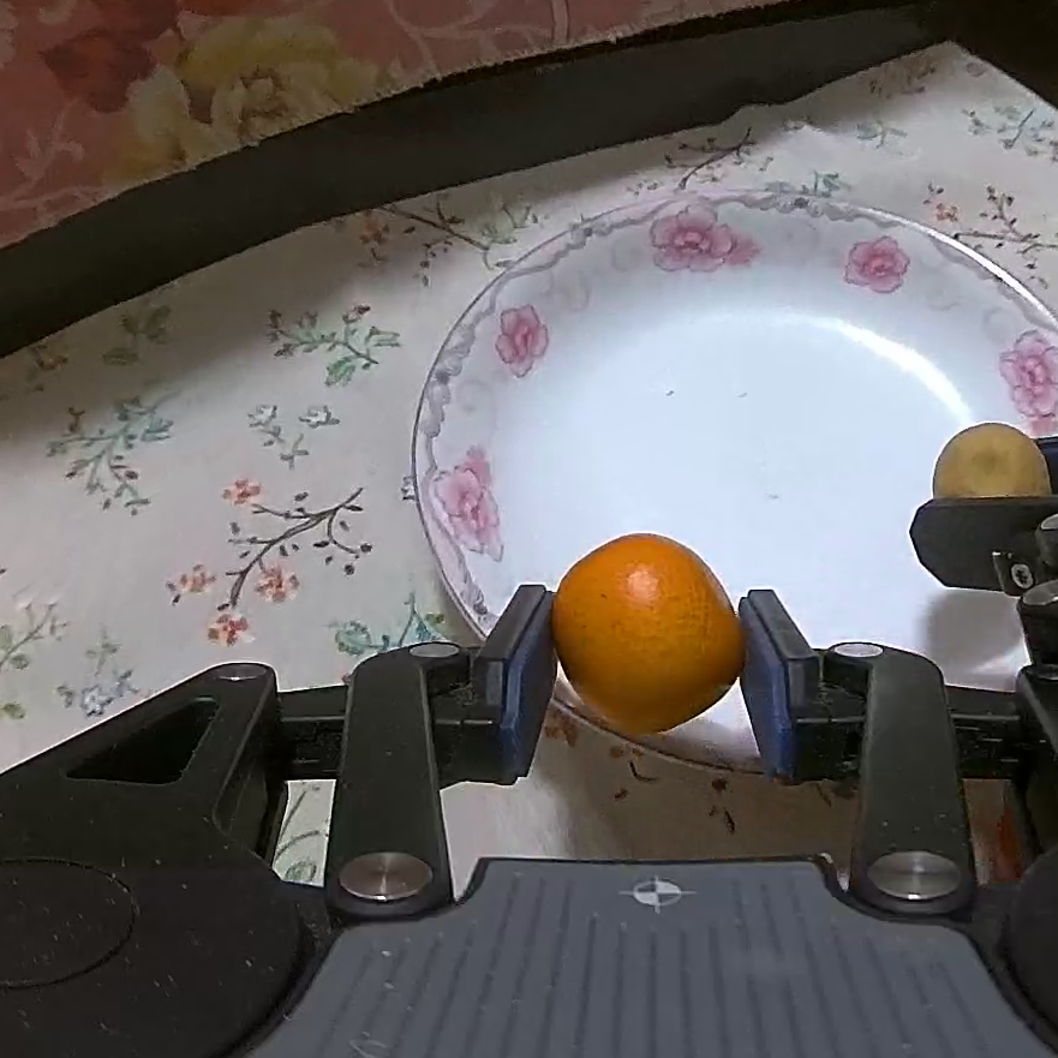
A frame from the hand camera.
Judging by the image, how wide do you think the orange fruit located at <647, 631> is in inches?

I'd estimate 1.2 inches.

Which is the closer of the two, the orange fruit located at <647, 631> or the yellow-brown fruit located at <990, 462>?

the orange fruit

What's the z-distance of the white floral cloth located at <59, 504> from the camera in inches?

Roughly 9.1 inches.

